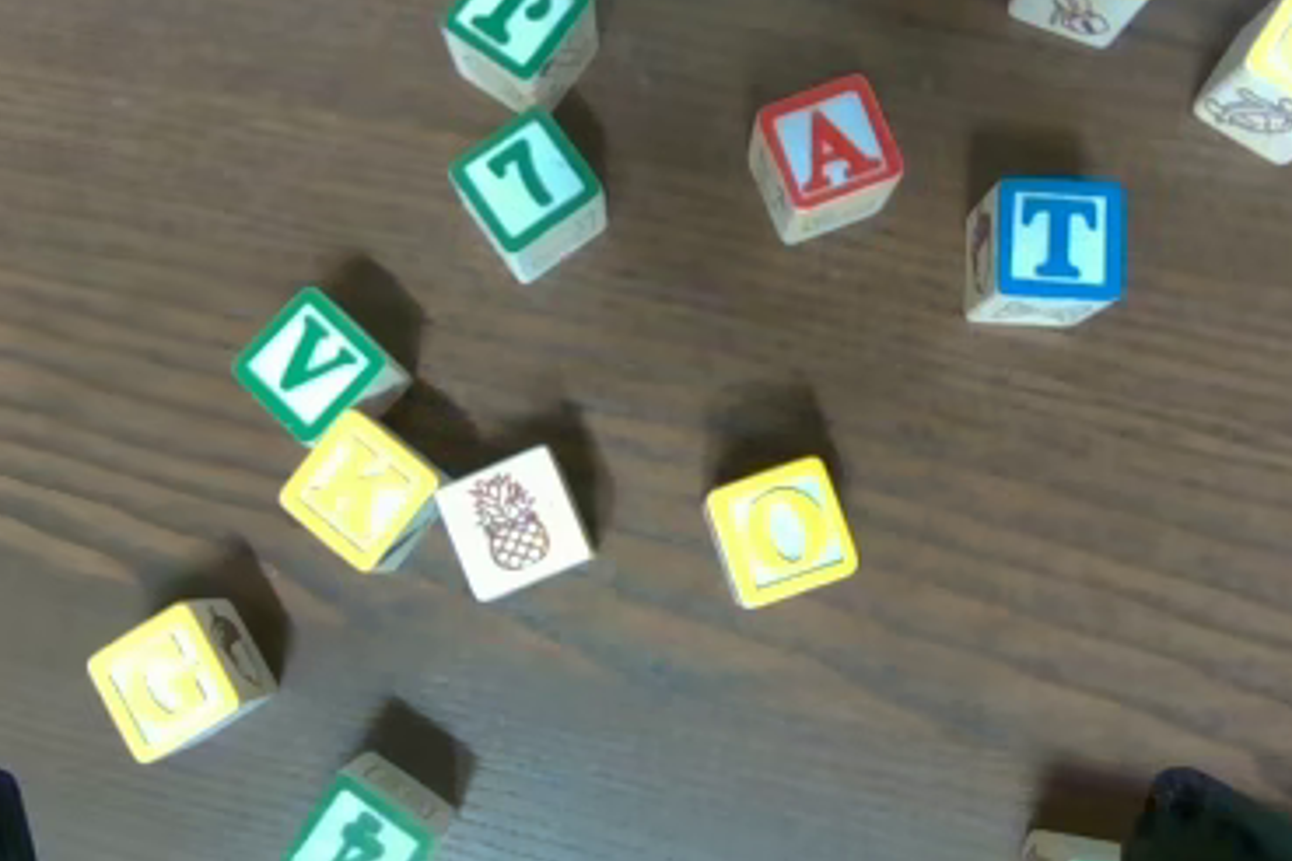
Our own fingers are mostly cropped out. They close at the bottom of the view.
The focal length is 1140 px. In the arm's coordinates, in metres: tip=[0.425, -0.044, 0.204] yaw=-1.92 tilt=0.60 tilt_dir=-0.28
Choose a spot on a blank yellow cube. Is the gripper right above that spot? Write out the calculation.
Blank yellow cube: at (183, 677)
Going straight down, the gripper lands at: (603, 676)
Offset right in the image ≈ -0.102 m
Offset up in the image ≈ 0.000 m
Image right, in the arm's axes = (cos(yaw), sin(yaw)) = (cos(-1.92), sin(-1.92)) = (-0.342, -0.940)
Image up, in the arm's axes = (-sin(yaw), cos(yaw)) = (0.940, -0.342)
Move = offset right · image right + offset up · image up = -0.102 · (-0.342, -0.940) + 0.000 · (0.940, -0.342) = (0.035, 0.096) m
Target = tip + move = (0.425, -0.044) + (0.035, 0.096) = (0.460, 0.052) m
Length of the move = √(0.035² + 0.096²) = 0.102 m
Lined up (within 0.02 m)? 0.102 ≥ 0.02, so no
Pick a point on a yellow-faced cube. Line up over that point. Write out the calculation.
Yellow-faced cube: at (775, 516)
Going straight down, the gripper lands at: (603, 676)
Offset right in the image ≈ 0.043 m
Offset up in the image ≈ 0.041 m
Image right, in the arm's axes = (cos(yaw), sin(yaw)) = (cos(-1.92), sin(-1.92)) = (-0.342, -0.940)
Image up, in the arm's axes = (-sin(yaw), cos(yaw)) = (0.940, -0.342)
Move = offset right · image right + offset up · image up = 0.043 · (-0.342, -0.940) + 0.041 · (0.940, -0.342) = (0.024, -0.054) m
Target = tip + move = (0.425, -0.044) + (0.024, -0.054) = (0.449, -0.098) m
Length of the move = √(0.024² + (-0.054)²) = 0.059 m
Lined up already (within 0.02 m)? 0.059 ≥ 0.02, so no
